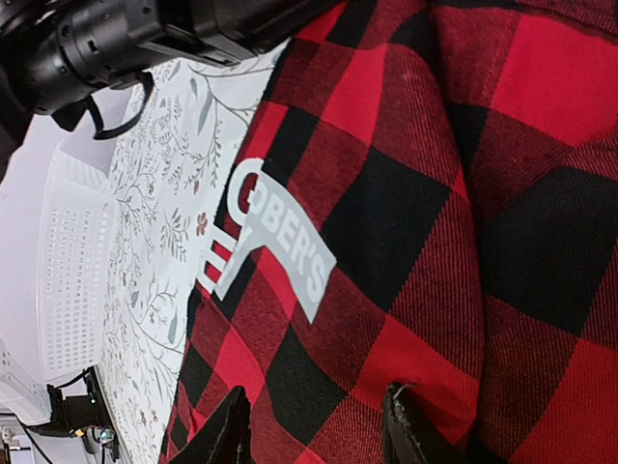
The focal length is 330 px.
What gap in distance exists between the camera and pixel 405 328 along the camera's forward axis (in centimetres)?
8.1

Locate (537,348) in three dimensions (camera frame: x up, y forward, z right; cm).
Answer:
(-2.9, 6.5, 5.6)

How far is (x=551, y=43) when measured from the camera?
0.071 metres

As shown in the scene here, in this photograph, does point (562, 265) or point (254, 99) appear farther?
point (254, 99)

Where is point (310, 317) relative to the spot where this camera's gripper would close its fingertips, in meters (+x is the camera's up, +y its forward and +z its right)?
(0.022, 0.020, -0.001)

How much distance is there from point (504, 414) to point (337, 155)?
10.0cm

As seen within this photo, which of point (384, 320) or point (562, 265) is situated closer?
point (562, 265)

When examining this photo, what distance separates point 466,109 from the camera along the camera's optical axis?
0.290 ft

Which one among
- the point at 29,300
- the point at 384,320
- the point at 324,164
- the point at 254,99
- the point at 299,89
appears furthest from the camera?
the point at 29,300

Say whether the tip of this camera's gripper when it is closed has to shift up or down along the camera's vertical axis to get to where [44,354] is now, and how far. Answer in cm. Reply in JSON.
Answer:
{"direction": "down", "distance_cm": 12.0}

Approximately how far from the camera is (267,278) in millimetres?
143

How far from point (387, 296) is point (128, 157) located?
428 millimetres

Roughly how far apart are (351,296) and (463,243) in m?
0.037

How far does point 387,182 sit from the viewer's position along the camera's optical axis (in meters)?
0.092

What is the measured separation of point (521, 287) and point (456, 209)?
0.027 metres

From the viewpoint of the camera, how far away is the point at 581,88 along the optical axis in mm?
66

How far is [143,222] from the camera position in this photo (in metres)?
0.312

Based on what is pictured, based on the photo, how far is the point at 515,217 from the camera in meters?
0.074

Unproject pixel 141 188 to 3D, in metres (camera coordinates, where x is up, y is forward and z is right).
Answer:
(0.047, 0.332, -0.188)

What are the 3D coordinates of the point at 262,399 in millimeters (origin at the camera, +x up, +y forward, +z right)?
(-76, 134, -22)

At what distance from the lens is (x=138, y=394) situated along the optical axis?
301 millimetres

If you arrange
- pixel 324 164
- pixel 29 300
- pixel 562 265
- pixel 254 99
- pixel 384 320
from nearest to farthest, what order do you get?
pixel 562 265 < pixel 384 320 < pixel 324 164 < pixel 254 99 < pixel 29 300

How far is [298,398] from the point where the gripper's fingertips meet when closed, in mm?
23

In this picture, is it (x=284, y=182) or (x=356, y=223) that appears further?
(x=284, y=182)

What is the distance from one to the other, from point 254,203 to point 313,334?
0.241 ft

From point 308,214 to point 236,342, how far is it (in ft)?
0.264

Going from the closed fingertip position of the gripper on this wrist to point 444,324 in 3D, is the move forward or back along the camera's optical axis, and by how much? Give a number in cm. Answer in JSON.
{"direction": "back", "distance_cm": 1.9}
